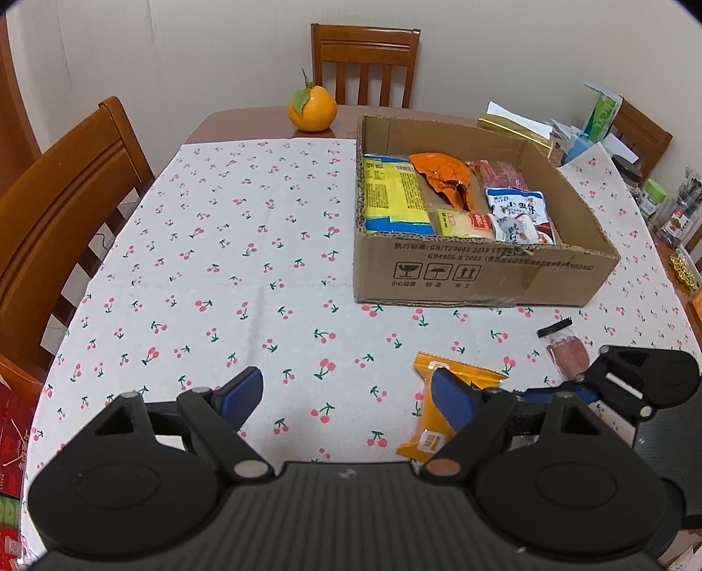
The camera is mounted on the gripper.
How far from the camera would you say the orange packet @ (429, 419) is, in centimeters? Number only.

19.3

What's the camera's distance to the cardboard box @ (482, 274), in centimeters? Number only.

24.4

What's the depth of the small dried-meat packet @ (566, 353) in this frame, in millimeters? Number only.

247

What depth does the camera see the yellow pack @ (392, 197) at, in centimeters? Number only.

31.8

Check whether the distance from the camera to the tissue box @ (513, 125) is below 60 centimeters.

yes

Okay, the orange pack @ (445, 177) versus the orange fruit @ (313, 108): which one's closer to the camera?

orange pack

